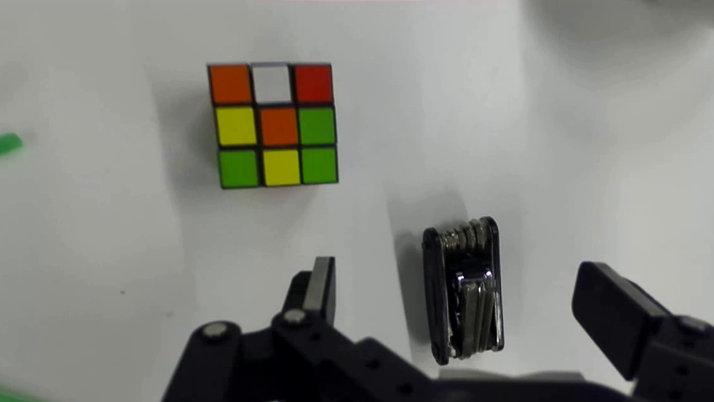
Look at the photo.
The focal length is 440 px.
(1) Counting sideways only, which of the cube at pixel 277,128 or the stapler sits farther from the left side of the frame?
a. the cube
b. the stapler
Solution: b
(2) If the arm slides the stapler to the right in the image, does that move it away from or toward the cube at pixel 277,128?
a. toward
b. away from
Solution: b
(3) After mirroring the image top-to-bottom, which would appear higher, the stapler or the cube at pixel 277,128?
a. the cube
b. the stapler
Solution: b
